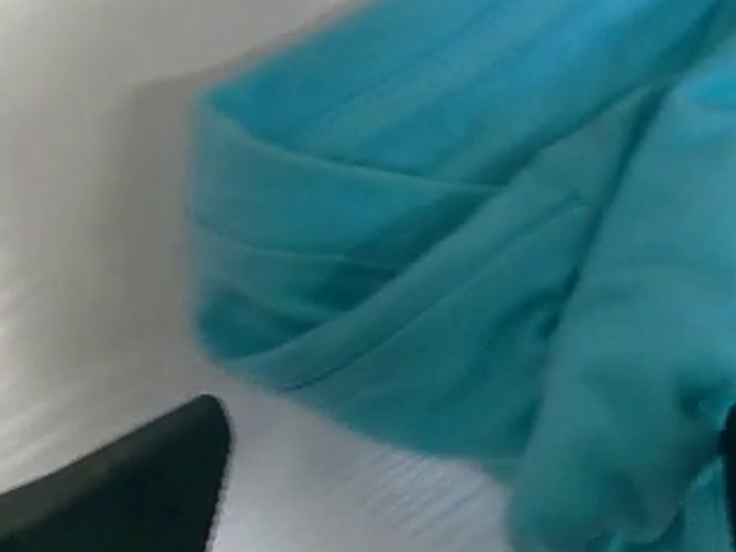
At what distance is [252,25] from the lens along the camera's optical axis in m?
0.166

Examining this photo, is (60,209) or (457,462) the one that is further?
(457,462)

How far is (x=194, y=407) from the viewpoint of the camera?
14.6 cm

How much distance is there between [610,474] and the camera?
0.144m

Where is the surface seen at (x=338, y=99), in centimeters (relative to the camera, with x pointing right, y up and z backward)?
(-0.5, 3.1, -16.8)

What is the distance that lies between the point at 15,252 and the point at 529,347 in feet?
0.289

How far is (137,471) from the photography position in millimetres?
120

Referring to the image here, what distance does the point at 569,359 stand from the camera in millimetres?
149

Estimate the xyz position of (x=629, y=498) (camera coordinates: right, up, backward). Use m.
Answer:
(0.041, -0.035, -0.142)

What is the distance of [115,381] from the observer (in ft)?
0.574

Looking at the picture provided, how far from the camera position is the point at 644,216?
15.0 centimetres

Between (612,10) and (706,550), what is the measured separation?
9.9cm

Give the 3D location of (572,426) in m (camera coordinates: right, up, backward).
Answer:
(0.033, -0.024, -0.147)

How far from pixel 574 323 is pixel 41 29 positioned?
3.86 inches

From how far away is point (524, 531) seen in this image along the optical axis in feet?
0.496

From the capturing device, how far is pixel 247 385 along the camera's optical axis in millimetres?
180

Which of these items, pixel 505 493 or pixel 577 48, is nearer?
pixel 577 48

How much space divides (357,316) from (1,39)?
72mm

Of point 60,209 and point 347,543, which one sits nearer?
point 60,209
